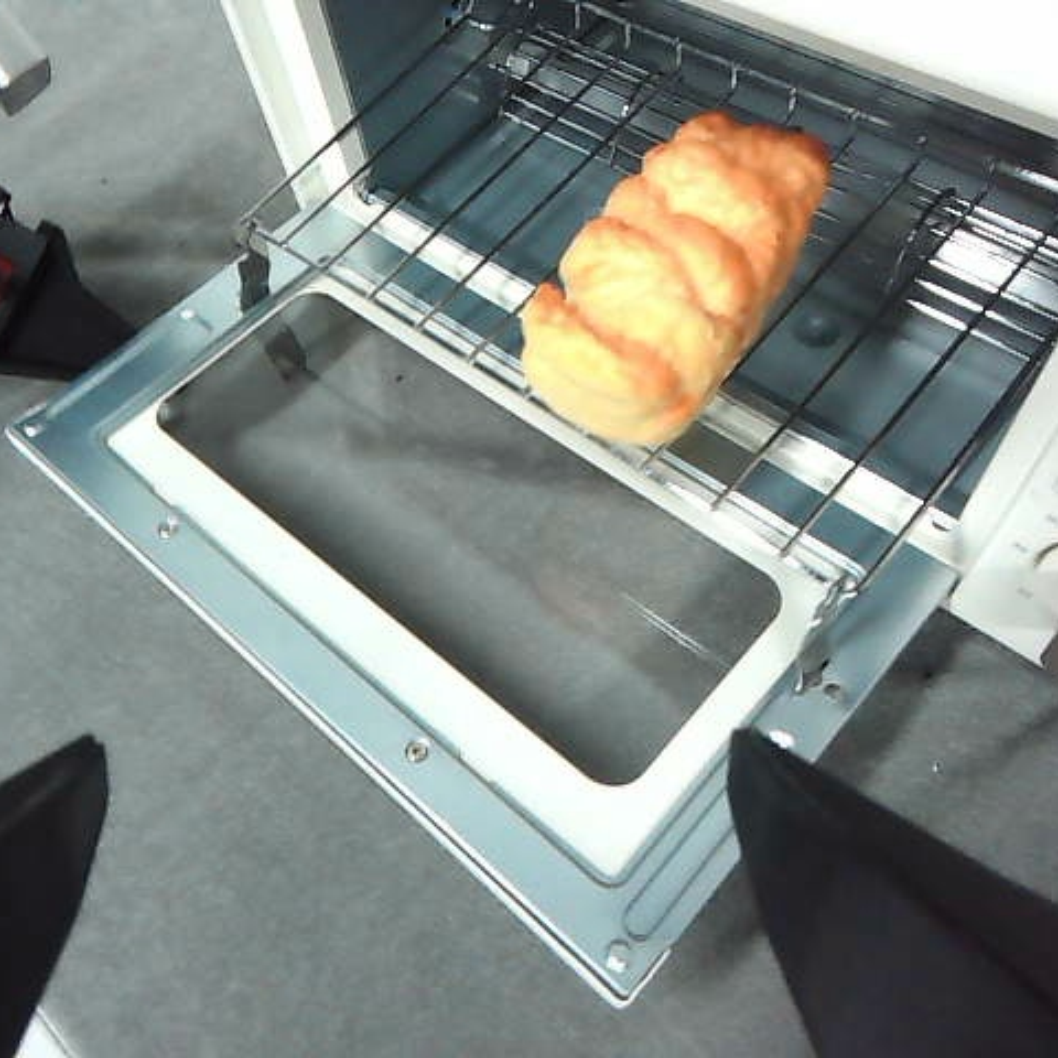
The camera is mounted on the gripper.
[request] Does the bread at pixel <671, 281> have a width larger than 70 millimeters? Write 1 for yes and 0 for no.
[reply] 0
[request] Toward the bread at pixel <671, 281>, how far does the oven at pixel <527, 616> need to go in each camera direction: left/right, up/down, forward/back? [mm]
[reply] 28 millimeters to the right, 99 millimeters up and 94 millimeters back
